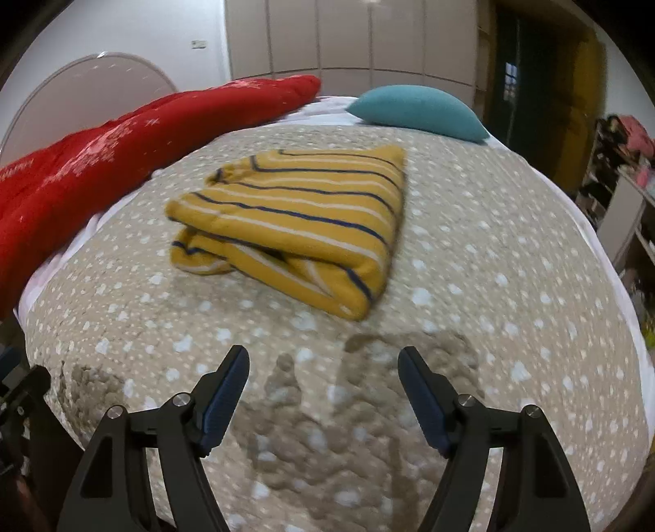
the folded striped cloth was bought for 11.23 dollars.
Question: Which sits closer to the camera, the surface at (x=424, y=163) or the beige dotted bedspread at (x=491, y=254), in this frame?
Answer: beige dotted bedspread at (x=491, y=254)

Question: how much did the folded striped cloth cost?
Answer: 11.23 dollars

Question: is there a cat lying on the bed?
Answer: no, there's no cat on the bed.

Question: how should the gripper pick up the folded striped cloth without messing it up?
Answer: grip it gently through all the folded layers and lift slowly so it doesn't come undone.

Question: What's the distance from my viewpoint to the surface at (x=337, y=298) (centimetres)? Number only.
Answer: 17.1

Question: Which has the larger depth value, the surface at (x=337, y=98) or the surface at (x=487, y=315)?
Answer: surface at (x=337, y=98)

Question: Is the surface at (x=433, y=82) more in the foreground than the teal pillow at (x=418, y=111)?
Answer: no

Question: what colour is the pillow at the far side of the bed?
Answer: the pillow is teal.

